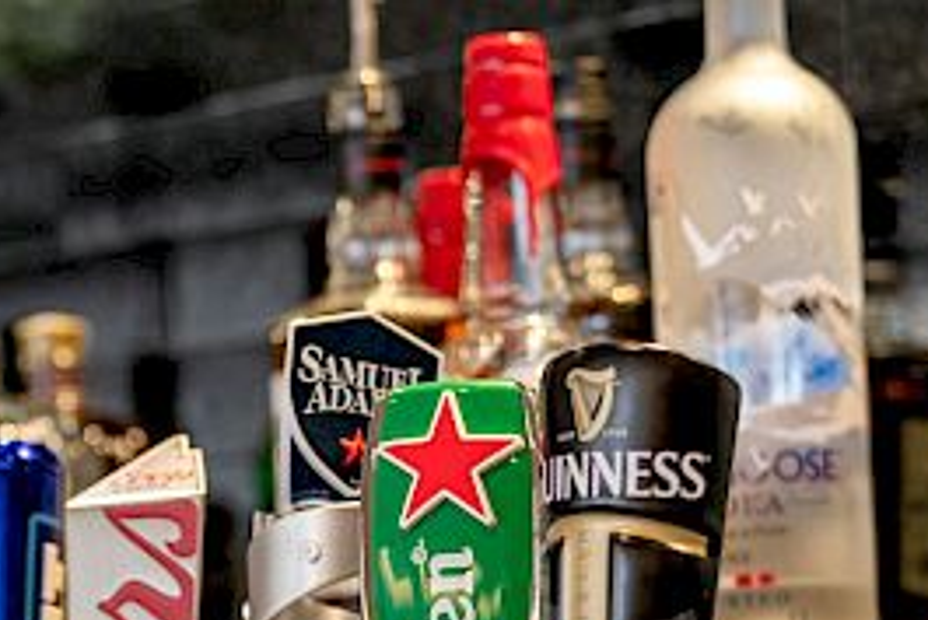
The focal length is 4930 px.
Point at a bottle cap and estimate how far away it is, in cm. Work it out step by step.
Pixel: (509, 106)
Edges: (495, 33), (537, 194)
Size in pixels = sqrt((537 - 495)^2 + (194 - 33)^2) = 166 px
True size: about 6.4 cm
Depth = focal length * true size / size in pixels = 4930 * 6.4 / 166 = 190.1 cm
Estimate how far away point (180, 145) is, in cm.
230.0
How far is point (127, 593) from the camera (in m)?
1.716
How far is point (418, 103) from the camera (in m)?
2.200
